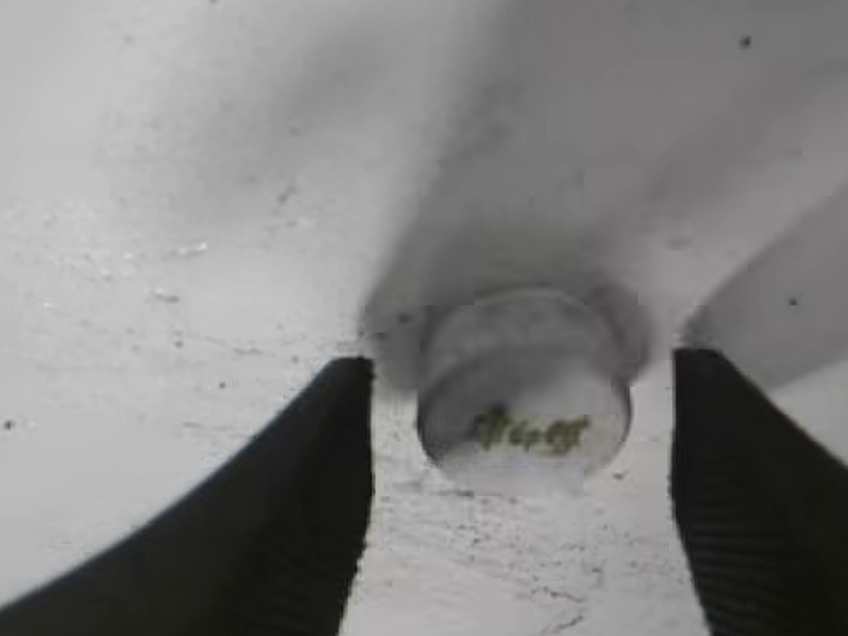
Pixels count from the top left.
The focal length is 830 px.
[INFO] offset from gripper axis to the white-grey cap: left by 0.0 cm and up by 1.2 cm
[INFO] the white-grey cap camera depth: 10.3 cm
